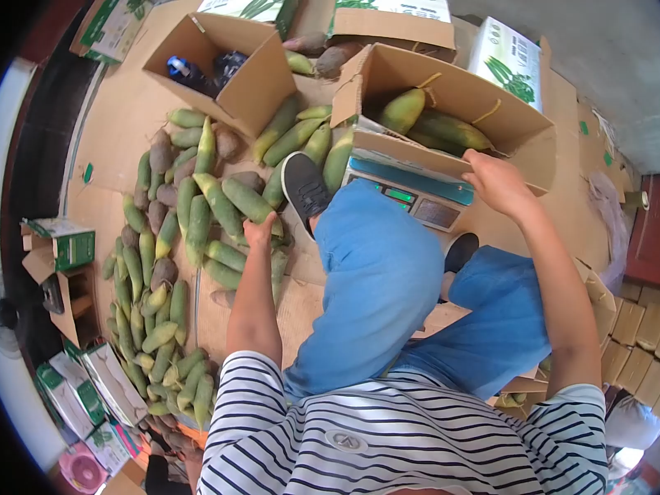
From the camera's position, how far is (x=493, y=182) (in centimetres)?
27.0

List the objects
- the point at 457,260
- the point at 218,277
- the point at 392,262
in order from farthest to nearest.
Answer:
the point at 218,277 > the point at 457,260 > the point at 392,262

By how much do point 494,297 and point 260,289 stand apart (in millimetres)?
408

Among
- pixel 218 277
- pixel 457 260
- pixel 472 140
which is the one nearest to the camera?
pixel 472 140

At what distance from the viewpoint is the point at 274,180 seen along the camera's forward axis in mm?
626

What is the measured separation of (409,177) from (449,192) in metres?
0.108

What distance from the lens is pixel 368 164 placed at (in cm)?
56.8

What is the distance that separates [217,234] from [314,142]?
0.383m

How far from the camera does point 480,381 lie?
331mm

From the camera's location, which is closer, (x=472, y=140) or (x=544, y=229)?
(x=544, y=229)

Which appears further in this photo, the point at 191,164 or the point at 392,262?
the point at 191,164

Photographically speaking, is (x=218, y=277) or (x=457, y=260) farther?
(x=218, y=277)

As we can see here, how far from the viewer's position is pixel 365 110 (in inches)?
17.88

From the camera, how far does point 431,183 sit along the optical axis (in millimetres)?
561

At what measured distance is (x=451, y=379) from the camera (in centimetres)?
36.5

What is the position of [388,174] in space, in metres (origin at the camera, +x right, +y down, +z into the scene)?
(0.138, -0.174, 0.576)

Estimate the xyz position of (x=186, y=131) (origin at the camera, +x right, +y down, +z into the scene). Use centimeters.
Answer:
(-46.0, -35.6, 64.5)

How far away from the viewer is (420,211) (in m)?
0.636

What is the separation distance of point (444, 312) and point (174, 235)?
87.9cm

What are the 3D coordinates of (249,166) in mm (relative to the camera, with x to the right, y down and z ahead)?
(-241, -237, 700)

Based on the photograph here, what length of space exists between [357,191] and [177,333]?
2.474 feet

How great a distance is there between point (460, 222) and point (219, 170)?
0.733 meters

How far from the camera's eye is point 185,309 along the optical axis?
734 millimetres
